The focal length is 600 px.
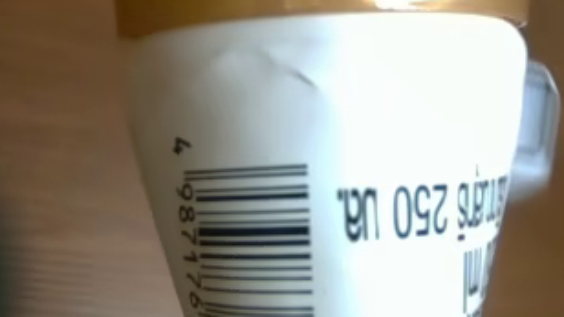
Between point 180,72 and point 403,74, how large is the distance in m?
0.02

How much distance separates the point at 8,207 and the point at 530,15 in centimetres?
51.3

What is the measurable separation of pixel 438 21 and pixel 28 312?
44.5 centimetres

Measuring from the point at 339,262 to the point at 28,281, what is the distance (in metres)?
0.44

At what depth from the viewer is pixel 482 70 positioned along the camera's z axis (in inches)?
2.32

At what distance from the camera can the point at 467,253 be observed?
59mm

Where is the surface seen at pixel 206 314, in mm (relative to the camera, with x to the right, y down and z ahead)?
(-8, 16, 62)

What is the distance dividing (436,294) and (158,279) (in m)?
0.44

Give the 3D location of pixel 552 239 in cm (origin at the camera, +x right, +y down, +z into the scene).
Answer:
(30.8, 9.2, 65.2)

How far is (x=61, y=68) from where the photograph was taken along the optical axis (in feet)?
1.64

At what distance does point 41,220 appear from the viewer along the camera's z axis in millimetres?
460

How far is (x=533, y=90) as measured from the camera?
0.58m

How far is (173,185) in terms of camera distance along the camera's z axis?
62 millimetres

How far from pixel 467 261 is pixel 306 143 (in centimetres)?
2.1

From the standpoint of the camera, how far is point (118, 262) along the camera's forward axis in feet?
1.54

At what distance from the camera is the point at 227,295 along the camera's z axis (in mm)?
59

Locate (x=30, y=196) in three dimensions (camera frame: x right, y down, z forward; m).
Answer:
(-0.188, 0.029, 0.462)

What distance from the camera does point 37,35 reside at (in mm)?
502
